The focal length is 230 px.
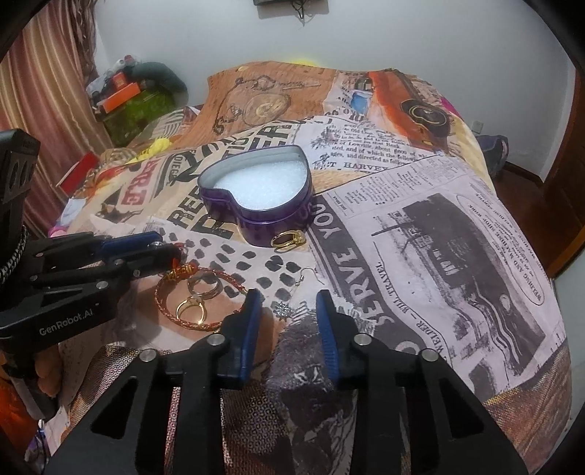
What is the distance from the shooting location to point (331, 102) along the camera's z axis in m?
0.43

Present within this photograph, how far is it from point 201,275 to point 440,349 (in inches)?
6.14

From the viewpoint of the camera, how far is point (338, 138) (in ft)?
0.84

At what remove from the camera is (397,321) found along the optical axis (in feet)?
0.36

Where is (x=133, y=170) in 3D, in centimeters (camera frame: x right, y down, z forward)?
(-25.5, -12.0, 30.3)

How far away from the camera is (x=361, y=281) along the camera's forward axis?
0.14 m

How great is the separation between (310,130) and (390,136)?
4.22 inches

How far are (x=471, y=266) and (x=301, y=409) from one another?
14.7cm

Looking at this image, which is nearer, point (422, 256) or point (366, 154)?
point (422, 256)

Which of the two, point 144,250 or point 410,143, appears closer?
point 144,250

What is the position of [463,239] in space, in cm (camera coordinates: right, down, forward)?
(14.2, -0.2, 13.8)

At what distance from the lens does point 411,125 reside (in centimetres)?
43.7

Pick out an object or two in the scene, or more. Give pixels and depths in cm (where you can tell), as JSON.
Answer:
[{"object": "newspaper-print spread", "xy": [439, 227], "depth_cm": 15.2}, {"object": "small sparkly earring", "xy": [283, 310], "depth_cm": 13.2}, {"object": "gold ring", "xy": [289, 239]}]

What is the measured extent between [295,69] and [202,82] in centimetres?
108.8

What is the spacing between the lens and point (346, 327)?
8.6cm

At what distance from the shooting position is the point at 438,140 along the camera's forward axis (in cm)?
41.1

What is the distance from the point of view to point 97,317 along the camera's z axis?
81mm

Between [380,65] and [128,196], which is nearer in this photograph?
[128,196]
